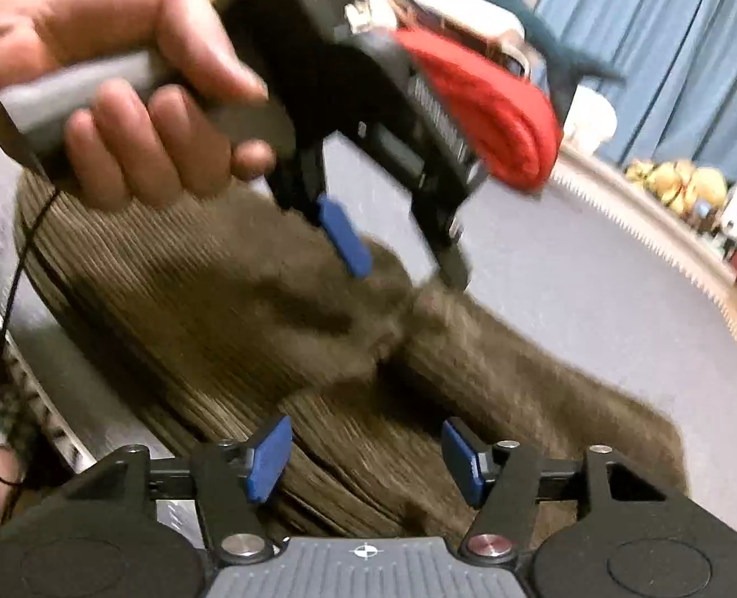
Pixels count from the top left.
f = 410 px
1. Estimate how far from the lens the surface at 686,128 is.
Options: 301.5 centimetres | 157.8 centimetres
157.8 centimetres
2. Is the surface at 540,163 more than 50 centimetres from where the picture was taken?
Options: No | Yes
Yes
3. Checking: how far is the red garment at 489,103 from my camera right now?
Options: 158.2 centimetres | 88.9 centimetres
88.9 centimetres
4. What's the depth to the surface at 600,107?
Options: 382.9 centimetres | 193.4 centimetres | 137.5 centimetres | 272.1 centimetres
137.5 centimetres
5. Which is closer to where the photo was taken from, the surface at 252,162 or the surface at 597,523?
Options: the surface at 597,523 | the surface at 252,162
the surface at 597,523
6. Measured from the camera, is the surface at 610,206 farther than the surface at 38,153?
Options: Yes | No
Yes
